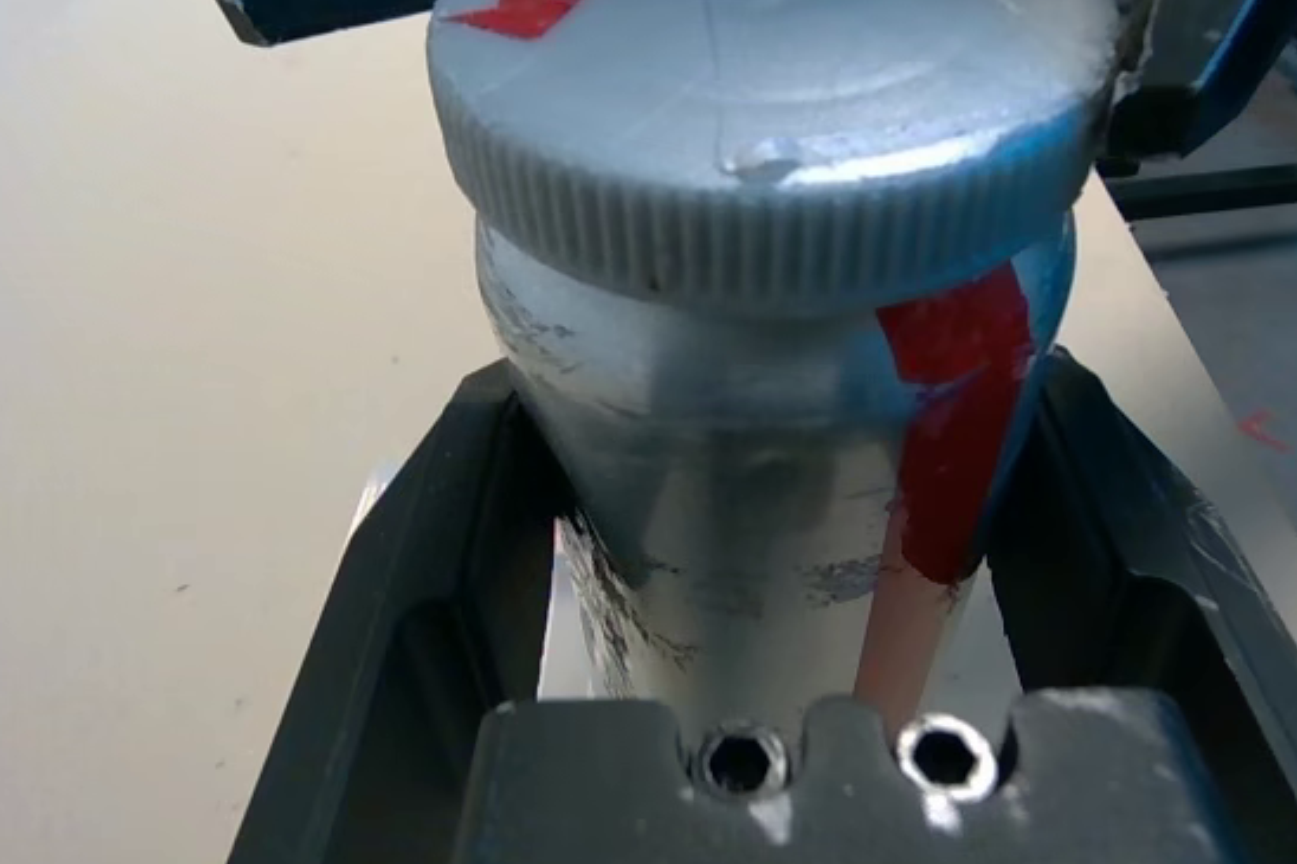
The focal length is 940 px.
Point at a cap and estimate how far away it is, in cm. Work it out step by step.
Location: (765, 91)
Edge pixels: (434, 92), (1099, 92)
Apparent span = 1099 - 434 = 665 px
True span: about 5.3 cm
Distance = focal length * true span / apparent span = 940 * 5.3 / 665 = 7.5 cm
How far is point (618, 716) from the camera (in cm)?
6.8
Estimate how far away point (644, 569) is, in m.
0.104
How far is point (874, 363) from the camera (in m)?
0.078
